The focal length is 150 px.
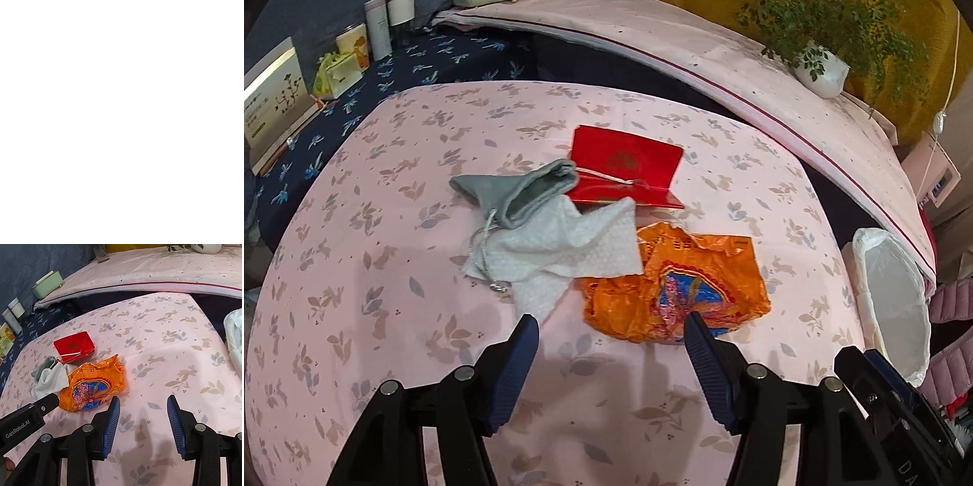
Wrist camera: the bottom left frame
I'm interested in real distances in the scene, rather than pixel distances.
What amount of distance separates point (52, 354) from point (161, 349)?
0.287 metres

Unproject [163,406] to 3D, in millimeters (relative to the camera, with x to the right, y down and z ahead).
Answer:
(55, 56, 183)

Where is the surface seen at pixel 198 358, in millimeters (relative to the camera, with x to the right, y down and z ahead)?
(118, -10, 203)

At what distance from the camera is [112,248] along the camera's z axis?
925 mm

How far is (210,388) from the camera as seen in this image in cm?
16.9

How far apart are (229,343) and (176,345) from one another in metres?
0.092

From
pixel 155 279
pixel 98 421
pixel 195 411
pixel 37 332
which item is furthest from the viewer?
pixel 37 332

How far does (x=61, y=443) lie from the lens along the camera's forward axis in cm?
7.4

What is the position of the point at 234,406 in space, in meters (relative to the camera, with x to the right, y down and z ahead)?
(0.141, 0.055, 0.139)

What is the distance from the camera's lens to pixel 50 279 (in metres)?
0.708

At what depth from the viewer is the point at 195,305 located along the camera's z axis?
0.291 meters

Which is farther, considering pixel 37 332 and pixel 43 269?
pixel 43 269

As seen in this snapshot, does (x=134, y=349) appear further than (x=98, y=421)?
Yes

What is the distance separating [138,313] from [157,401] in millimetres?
228

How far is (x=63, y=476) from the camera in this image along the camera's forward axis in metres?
0.166

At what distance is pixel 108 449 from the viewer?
72mm

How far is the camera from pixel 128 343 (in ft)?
0.925

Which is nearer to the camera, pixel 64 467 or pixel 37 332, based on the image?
pixel 64 467

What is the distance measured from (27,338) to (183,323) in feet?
2.347

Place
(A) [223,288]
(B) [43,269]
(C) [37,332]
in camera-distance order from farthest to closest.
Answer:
(B) [43,269]
(C) [37,332]
(A) [223,288]

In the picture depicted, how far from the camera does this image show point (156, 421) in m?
0.175

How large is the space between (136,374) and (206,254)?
26.11 inches

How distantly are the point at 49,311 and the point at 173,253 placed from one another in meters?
0.748
